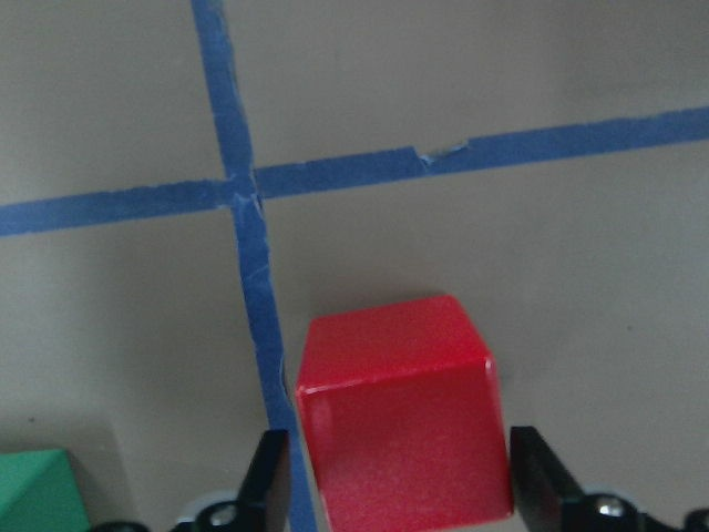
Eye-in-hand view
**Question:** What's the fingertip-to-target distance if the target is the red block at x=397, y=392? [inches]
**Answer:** Estimated at 1.8 inches.

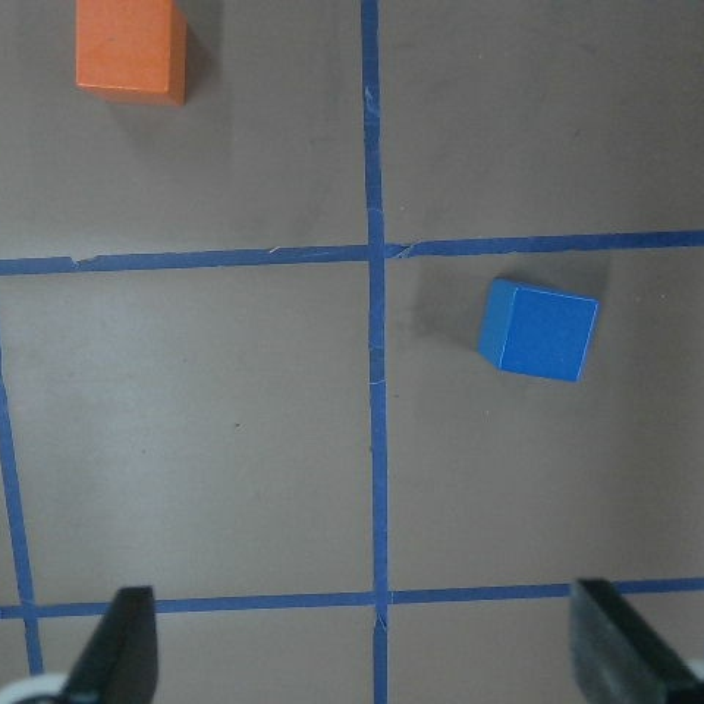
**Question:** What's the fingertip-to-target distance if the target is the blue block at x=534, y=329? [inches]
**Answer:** Estimated at 10.3 inches.

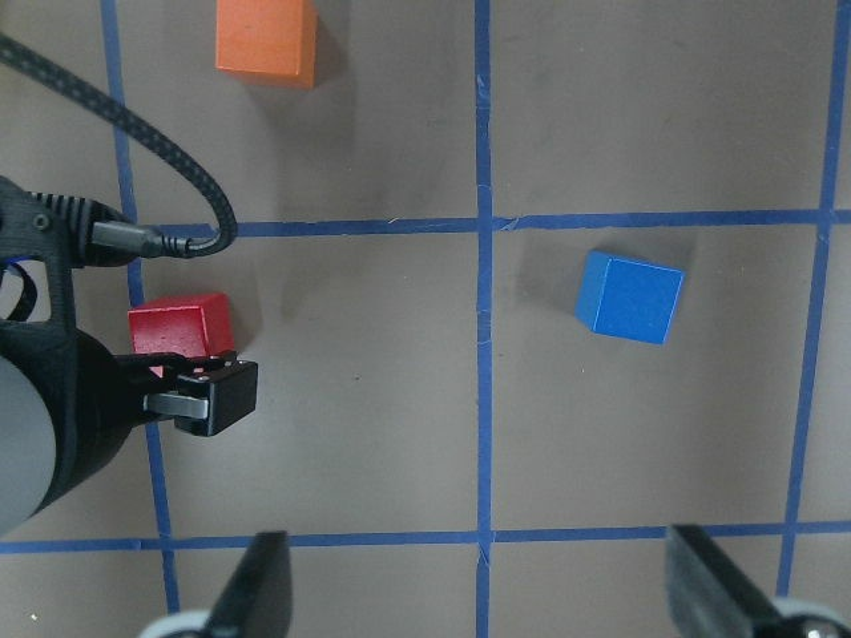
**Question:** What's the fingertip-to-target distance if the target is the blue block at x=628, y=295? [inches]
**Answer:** Estimated at 10.4 inches.

